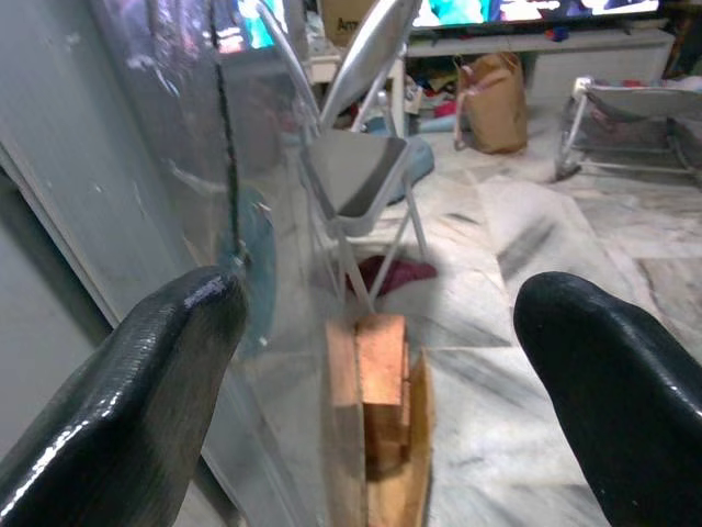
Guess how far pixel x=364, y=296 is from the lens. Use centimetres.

90.4

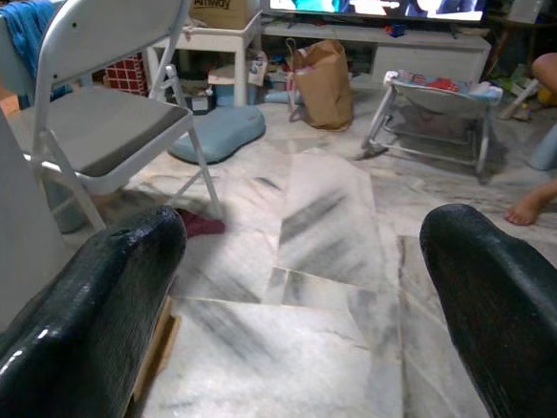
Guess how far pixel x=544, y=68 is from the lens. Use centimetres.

151.1

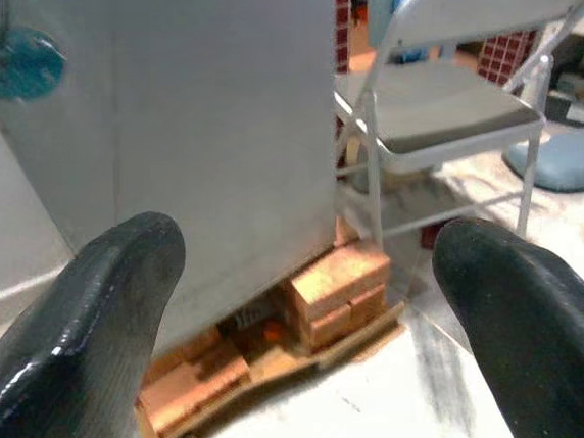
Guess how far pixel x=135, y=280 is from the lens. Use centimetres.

7.3

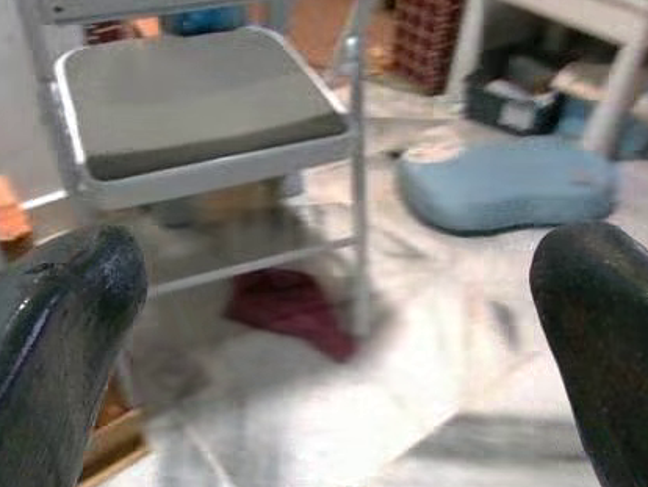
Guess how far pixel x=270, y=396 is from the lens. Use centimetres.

99.8

